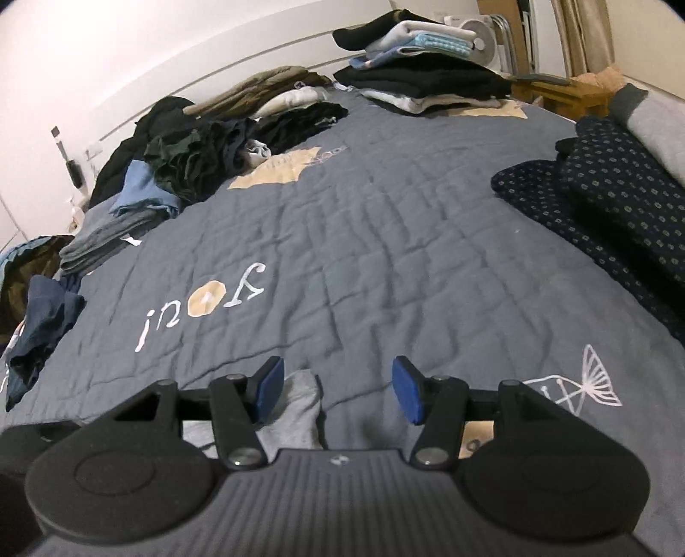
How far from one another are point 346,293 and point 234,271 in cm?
17.1

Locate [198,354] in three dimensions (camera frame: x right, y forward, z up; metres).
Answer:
(-0.147, 0.306, -0.072)

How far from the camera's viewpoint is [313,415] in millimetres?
218

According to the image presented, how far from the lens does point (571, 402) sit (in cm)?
16.0

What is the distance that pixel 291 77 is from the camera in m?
1.173

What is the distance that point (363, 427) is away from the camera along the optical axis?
8.15 inches

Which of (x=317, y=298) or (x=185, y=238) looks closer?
(x=317, y=298)

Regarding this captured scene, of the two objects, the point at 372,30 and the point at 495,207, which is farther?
the point at 372,30

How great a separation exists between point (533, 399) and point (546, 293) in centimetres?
19.8

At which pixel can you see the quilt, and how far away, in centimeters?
(385, 223), 37.5 centimeters

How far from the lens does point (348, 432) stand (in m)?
0.207

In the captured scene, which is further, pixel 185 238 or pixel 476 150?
pixel 185 238

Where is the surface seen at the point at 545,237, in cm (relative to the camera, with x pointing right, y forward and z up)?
(21.0, 27.1, 5.0)

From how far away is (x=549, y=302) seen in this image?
0.220 metres

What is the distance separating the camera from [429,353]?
234 millimetres

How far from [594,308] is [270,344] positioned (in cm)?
29.1

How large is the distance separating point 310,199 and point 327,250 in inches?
5.86

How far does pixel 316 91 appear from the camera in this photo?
1.157 meters
